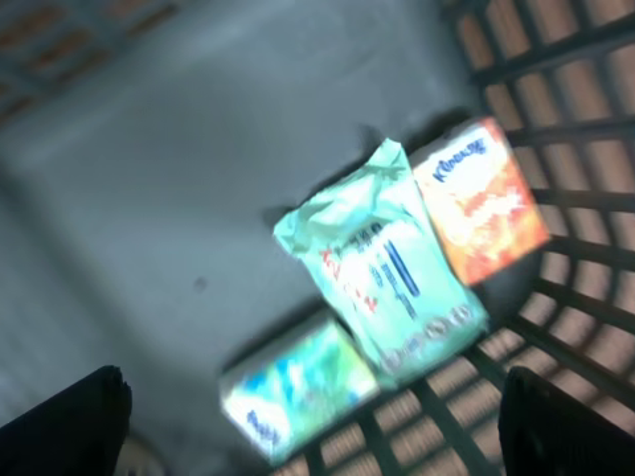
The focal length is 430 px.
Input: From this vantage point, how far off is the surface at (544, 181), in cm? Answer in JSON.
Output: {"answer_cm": 22.9}
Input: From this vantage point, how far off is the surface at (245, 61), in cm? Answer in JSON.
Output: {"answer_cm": 22.1}
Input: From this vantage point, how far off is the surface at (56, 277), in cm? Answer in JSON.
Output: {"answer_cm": 22.5}
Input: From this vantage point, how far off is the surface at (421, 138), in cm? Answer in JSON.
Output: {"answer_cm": 24.8}
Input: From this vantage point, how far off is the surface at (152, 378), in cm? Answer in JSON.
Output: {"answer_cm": 24.5}
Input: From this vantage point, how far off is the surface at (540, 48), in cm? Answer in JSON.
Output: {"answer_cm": 18.6}
